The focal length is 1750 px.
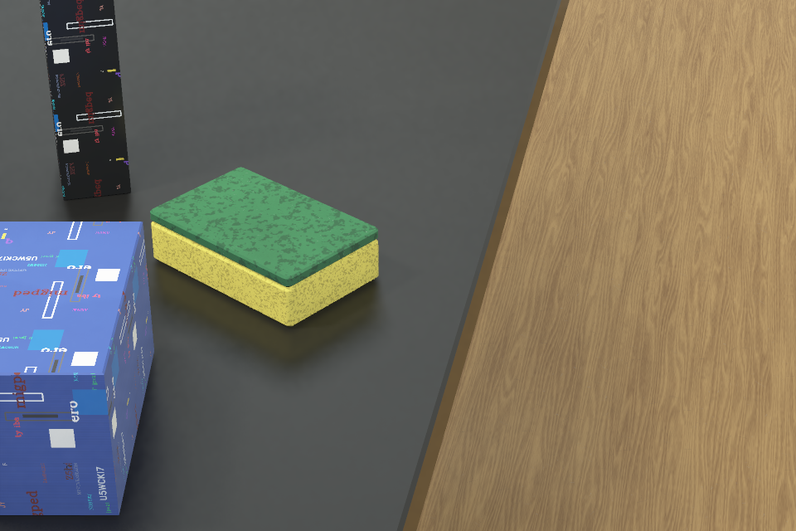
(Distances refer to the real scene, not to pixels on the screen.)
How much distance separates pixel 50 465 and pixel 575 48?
82.01 inches

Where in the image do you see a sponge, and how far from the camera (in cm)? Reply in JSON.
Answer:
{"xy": [265, 245], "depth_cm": 87.0}

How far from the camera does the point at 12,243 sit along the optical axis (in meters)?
0.79

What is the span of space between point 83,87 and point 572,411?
1.05m

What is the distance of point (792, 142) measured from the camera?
244.2 cm

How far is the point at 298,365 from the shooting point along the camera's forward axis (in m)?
0.83

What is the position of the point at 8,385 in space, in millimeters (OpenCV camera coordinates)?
(-156, 48, 701)

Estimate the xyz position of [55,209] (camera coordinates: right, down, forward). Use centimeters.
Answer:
(-18.9, -3.1, 96.3)

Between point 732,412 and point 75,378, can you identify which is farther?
point 732,412

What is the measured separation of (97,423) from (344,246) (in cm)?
19.9

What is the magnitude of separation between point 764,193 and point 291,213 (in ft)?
4.98

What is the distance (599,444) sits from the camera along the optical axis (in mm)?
1842

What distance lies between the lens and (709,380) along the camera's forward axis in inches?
76.48

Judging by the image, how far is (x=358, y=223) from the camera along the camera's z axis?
2.915ft

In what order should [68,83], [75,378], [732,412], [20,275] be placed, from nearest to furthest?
[75,378] < [20,275] < [68,83] < [732,412]

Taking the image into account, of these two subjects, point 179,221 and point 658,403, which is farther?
point 658,403

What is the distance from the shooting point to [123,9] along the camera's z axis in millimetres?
1206

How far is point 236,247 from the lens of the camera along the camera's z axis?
868 mm
